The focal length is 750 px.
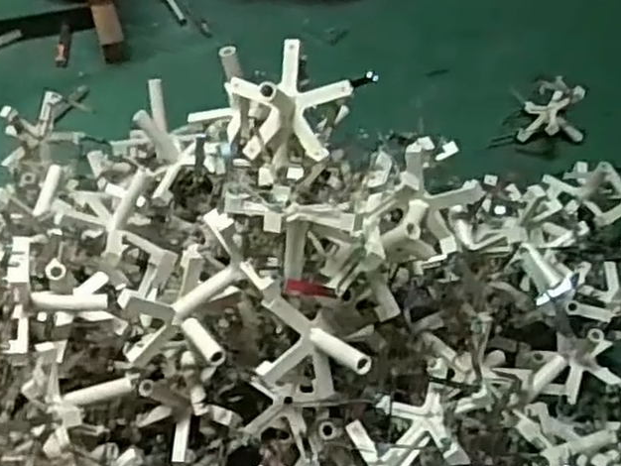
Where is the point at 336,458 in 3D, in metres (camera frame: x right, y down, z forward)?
(0.026, 0.224, 0.740)

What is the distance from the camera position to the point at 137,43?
1162 millimetres

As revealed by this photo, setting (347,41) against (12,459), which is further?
(347,41)

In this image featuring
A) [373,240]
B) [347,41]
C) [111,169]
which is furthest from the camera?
[347,41]

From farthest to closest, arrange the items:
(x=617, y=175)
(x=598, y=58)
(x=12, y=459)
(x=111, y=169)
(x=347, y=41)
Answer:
(x=347, y=41), (x=598, y=58), (x=617, y=175), (x=111, y=169), (x=12, y=459)

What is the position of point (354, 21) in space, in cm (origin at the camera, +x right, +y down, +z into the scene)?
(7.0, -33.5, 121.3)

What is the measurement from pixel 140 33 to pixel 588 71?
671mm

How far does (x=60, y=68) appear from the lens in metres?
1.125

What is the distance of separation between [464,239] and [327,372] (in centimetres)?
17.4

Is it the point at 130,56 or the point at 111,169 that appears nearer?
the point at 111,169

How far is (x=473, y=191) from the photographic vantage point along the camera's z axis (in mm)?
656

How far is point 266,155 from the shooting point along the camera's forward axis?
0.660m

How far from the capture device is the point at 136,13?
118.8 cm

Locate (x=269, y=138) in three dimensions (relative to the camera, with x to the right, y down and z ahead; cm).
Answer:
(-3.6, -8.2, 66.1)

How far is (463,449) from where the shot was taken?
27.31 inches

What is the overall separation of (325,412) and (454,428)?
0.420ft

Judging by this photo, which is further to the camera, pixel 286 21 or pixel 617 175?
pixel 286 21

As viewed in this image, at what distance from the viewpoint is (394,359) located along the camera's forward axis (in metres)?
0.719

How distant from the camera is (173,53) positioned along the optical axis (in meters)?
1.161

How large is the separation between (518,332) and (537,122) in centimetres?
33.0

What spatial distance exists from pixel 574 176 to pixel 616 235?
93 millimetres

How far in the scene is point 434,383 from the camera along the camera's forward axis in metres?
0.681

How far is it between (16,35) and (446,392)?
0.863 metres
